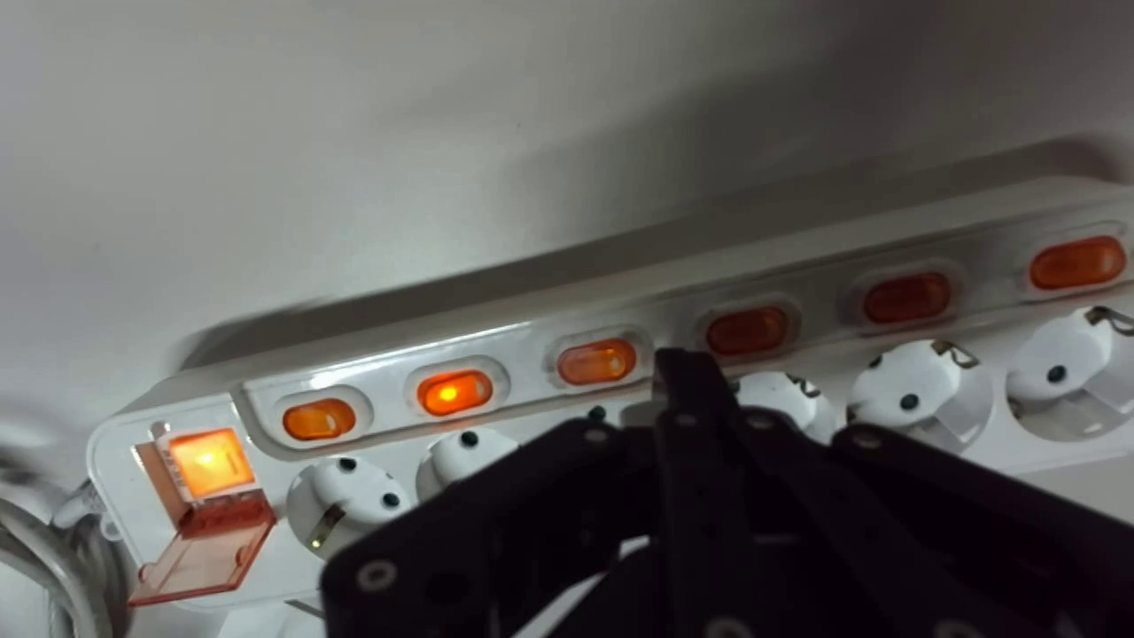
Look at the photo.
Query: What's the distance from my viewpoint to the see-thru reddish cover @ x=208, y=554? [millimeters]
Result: around 192 mm
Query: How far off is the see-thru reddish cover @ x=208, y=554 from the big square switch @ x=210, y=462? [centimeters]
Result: around 2.7 cm
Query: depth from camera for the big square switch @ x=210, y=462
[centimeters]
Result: around 19.9 cm
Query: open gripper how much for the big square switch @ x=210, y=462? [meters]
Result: around 0.025 m
